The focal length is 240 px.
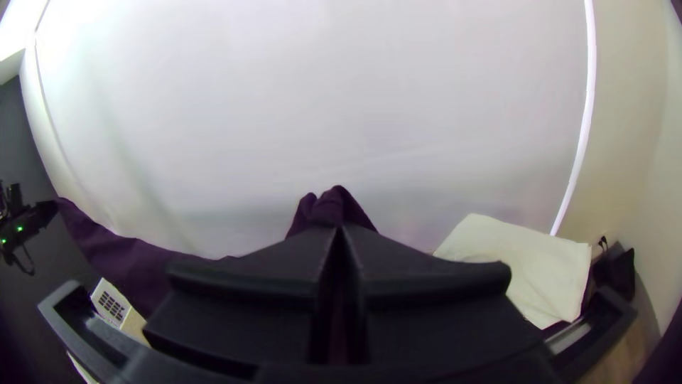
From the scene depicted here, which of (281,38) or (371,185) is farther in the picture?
(371,185)

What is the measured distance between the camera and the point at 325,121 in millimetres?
488

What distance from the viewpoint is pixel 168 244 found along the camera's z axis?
769 millimetres

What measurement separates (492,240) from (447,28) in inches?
15.32

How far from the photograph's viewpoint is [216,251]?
0.74m

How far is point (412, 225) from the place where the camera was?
0.61 metres

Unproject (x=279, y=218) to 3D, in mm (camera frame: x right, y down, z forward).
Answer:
(-167, 149, 630)

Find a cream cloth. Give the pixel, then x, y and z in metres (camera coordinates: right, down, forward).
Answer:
[518, 263], at (0.281, 0.160, 0.289)

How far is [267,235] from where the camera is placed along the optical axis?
0.67m

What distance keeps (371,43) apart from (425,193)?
1.184ft

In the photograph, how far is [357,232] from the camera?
80mm

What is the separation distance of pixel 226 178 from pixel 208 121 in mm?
159

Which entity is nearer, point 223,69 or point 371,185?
point 223,69

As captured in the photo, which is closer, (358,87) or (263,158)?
(358,87)

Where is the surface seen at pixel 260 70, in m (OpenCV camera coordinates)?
(-0.160, -0.184, 0.438)

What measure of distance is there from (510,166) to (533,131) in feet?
0.35

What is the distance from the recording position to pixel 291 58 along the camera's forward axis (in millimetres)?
425

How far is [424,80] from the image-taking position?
43.0 centimetres
